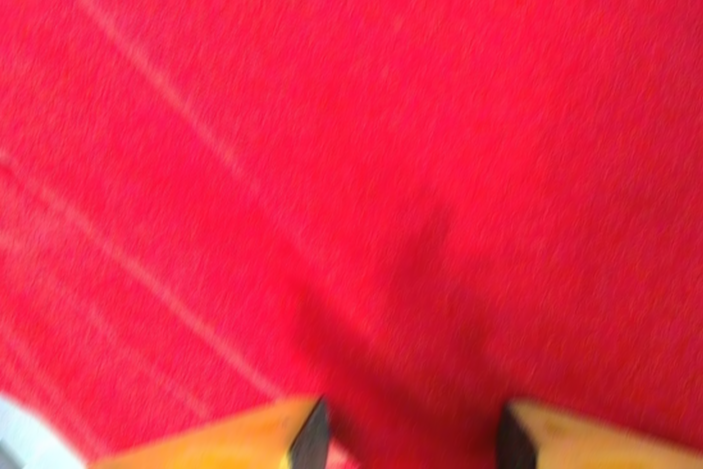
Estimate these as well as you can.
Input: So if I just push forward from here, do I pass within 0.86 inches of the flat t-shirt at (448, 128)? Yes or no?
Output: no
